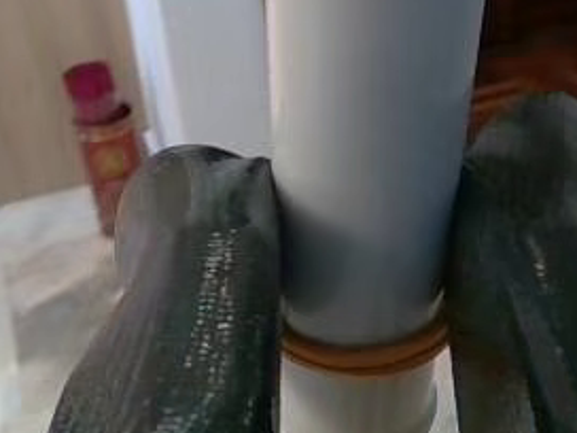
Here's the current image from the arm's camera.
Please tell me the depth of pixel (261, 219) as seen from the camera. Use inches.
3.2 in
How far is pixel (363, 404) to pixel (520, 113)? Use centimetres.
4.1 cm
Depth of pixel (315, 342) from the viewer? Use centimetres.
9.6 cm
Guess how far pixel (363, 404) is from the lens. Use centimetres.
10.1 cm
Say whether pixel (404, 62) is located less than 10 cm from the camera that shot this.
yep
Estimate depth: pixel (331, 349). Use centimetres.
9.5 cm
